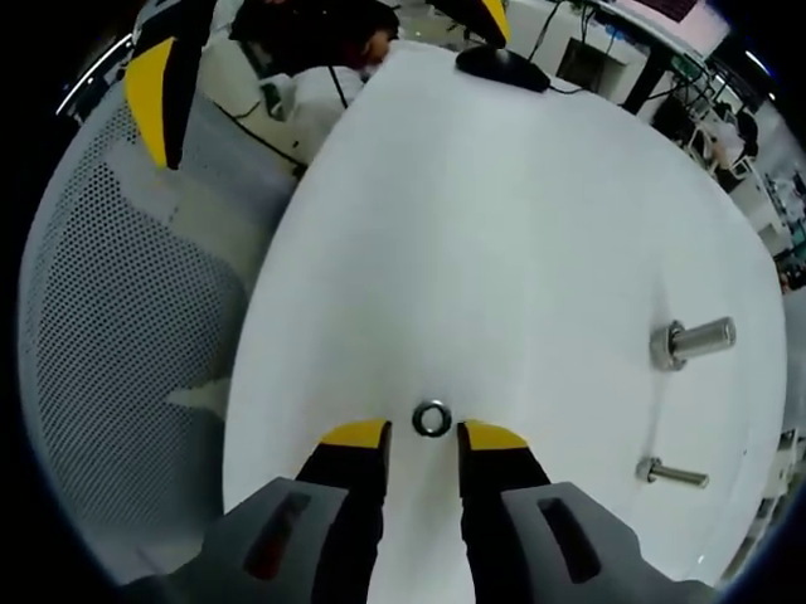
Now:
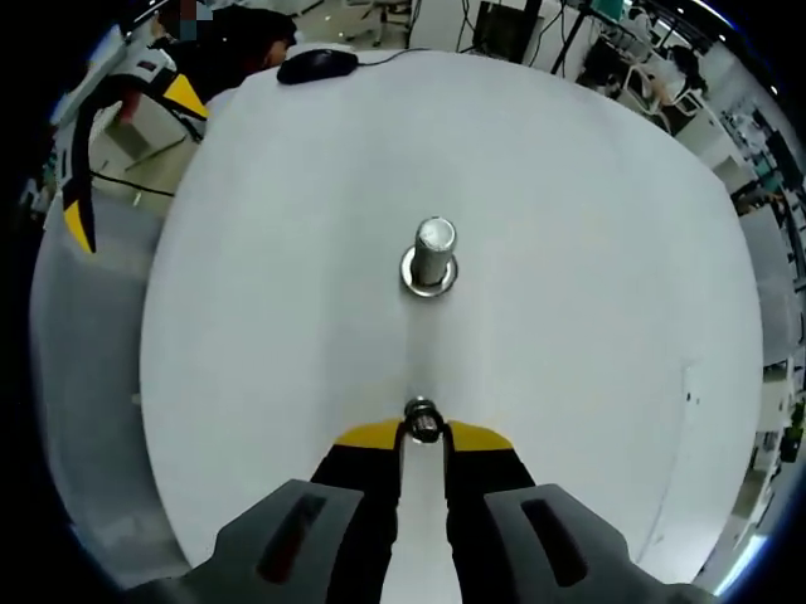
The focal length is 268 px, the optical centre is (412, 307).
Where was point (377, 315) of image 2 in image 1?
[634, 383]
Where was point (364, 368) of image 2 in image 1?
[619, 436]
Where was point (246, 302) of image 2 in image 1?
[501, 352]
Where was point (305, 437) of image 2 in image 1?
hidden
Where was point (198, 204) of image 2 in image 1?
[376, 175]
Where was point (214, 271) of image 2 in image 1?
[435, 289]
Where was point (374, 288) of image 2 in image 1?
[634, 356]
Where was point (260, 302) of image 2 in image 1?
[524, 355]
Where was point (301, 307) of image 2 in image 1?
[576, 369]
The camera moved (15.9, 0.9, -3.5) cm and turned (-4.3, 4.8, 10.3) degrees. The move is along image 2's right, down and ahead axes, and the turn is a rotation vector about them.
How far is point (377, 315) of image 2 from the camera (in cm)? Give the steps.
Match in image 1: (634, 383)
Lens distortion: too large to triangulate
Depth ~ 17.1 cm
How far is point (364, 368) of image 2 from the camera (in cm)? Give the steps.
Match in image 1: (619, 436)
Lens distortion: too large to triangulate
Depth ~ 16.4 cm
